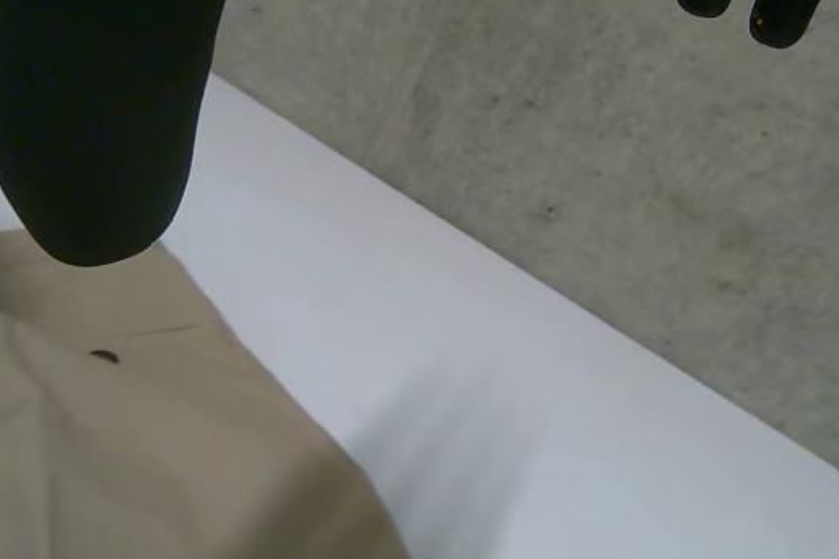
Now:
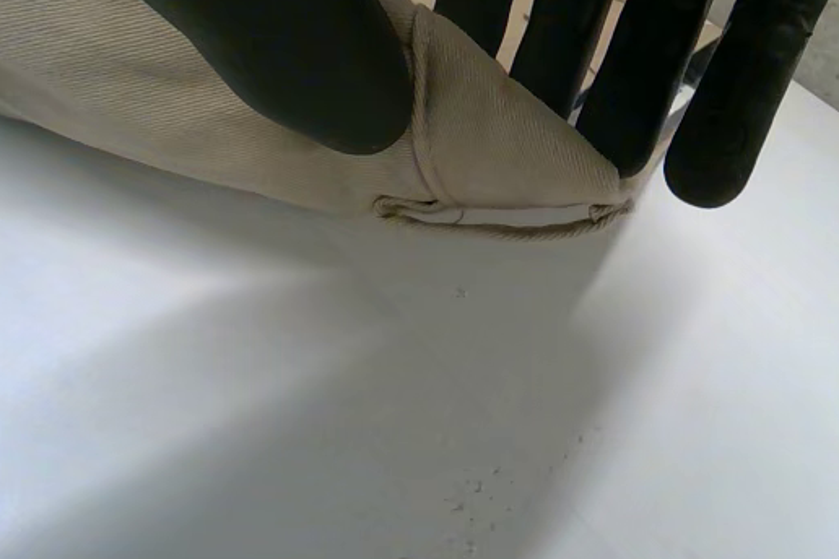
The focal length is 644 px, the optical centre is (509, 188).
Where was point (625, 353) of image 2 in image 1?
out of view
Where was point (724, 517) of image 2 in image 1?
out of view
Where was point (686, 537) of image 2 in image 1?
out of view
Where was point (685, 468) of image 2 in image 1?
out of view
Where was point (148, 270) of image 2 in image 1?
out of view
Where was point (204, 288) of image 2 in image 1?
out of view
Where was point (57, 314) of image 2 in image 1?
out of view
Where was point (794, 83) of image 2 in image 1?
[491, 257]
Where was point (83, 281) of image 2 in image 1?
out of view
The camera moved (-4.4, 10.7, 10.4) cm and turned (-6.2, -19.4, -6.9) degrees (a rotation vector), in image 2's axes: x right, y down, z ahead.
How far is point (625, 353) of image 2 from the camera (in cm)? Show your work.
In image 1: out of view, so can't triangulate
Depth by eye: about 26.1 cm
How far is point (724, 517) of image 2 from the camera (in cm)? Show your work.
In image 1: out of view, so can't triangulate
Depth by eye: about 23.2 cm
